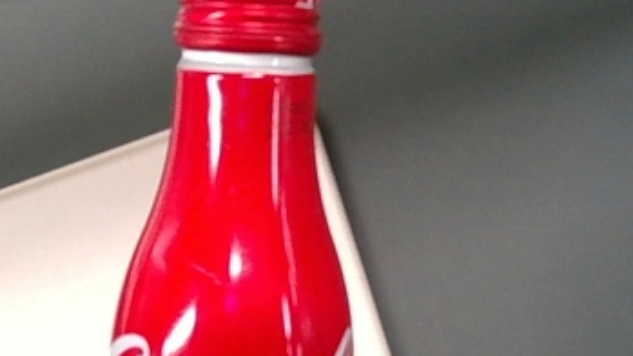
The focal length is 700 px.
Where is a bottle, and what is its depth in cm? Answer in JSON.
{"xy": [233, 335], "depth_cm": 11.9}
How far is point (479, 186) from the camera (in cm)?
44.4
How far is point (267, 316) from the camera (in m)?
0.120
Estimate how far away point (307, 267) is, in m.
0.126
